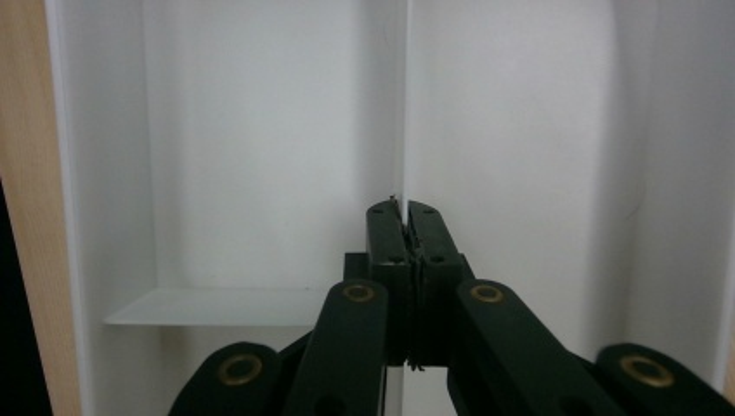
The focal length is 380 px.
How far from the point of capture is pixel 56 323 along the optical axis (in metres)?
0.266

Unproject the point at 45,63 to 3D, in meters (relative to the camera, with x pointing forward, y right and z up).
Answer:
(0.297, -0.255, 0.115)

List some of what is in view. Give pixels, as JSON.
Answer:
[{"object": "tray", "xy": [260, 156]}]

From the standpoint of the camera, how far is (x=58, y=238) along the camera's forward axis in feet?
0.906

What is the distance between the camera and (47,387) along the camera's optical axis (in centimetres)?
25.9

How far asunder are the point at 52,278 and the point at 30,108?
0.439 ft

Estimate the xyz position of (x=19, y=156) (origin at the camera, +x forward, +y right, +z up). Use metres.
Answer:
(0.283, -0.262, 0.038)

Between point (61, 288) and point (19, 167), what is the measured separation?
98 mm

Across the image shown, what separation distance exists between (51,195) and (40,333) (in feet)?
0.329

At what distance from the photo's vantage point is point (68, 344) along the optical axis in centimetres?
26.5

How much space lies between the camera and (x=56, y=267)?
0.273 metres

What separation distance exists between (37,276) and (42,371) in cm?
6.6

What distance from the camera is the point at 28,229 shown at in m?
0.274

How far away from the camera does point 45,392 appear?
0.258m

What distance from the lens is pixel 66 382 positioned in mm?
261
